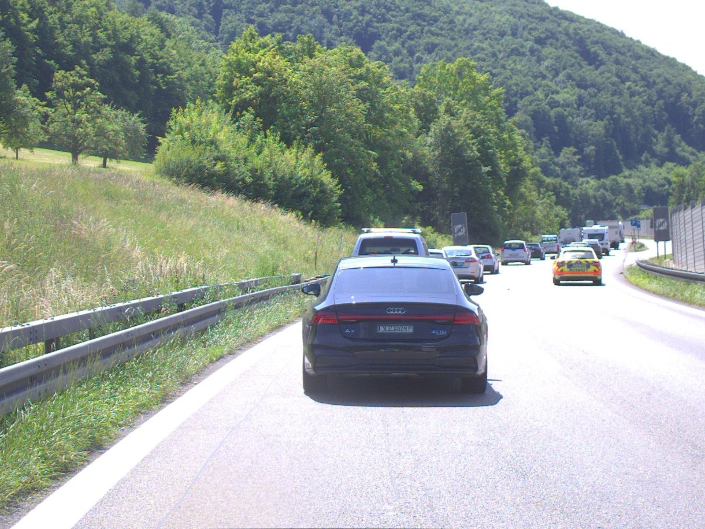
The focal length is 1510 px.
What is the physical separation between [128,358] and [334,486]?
3.68 metres

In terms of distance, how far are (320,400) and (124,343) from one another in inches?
83.5

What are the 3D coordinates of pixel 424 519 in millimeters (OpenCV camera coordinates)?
(407, 1424, 8487)

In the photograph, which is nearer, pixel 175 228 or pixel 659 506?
pixel 659 506

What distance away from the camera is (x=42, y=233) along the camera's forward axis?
28.2 metres

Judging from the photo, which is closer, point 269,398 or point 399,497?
point 399,497

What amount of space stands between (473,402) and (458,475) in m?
4.68

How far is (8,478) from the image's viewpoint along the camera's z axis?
8.39 metres

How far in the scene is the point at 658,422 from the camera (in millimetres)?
13342

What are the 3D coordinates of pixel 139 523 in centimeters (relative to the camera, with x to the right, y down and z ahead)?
(-118, 142, 834)

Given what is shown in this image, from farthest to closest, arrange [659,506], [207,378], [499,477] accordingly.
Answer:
[207,378], [499,477], [659,506]

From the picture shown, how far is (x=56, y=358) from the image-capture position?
43.0 ft

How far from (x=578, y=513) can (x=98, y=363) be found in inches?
221

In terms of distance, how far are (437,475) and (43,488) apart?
266 centimetres

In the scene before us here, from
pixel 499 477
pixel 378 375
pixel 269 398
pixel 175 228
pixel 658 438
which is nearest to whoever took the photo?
pixel 499 477

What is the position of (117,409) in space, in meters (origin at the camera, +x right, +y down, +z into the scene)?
(-1.77, 1.09, 11.39)

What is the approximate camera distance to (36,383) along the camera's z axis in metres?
10.5

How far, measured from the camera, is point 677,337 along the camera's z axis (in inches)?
1015

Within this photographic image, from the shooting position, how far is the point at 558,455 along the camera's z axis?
1122 cm

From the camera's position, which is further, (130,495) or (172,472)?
(172,472)

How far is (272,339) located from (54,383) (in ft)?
41.9

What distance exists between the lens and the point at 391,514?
8.59 meters

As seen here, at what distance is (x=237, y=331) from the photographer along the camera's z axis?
2094 cm
